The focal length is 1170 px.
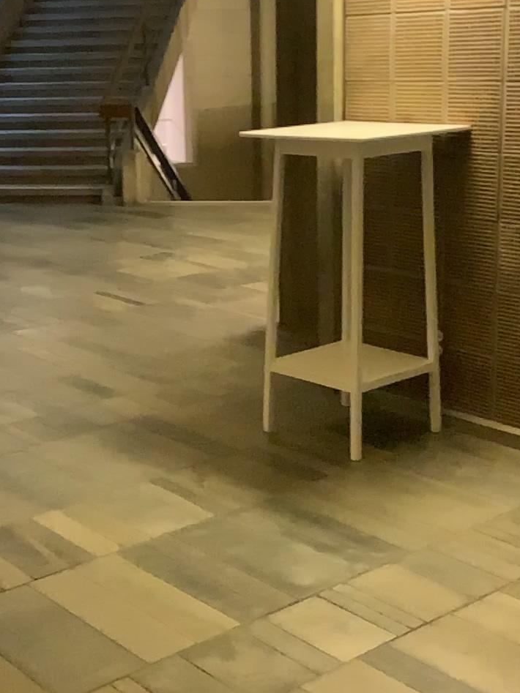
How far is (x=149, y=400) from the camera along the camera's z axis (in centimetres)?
492

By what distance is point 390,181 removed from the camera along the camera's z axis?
14.8 feet

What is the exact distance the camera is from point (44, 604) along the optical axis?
3.21 m

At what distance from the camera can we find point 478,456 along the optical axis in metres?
4.30

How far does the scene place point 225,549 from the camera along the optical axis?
355cm

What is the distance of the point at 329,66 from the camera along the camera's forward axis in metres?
4.80

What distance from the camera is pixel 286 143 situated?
168 inches

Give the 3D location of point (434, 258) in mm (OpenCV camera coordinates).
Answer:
(667, -340, 4520)

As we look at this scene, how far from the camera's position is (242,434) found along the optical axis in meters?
4.55

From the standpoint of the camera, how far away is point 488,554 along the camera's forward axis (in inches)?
138
